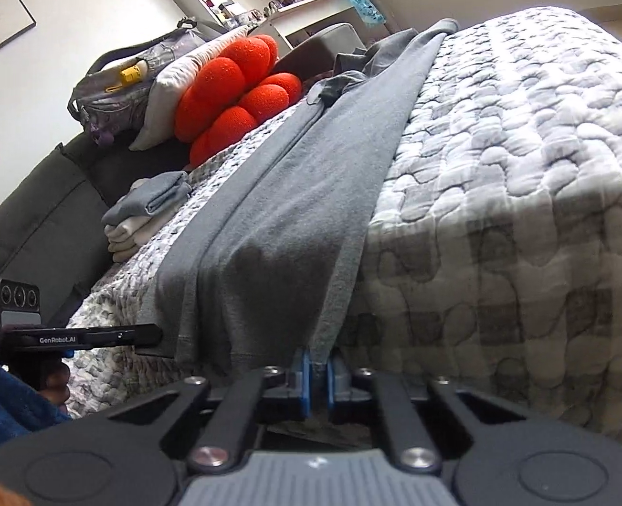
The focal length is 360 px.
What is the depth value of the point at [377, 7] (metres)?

1.800 metres

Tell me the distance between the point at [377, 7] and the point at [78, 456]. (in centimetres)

239.5 centimetres

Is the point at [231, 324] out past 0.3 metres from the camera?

No

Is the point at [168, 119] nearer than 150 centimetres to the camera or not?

Yes

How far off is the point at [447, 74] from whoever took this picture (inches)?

10.1 inches

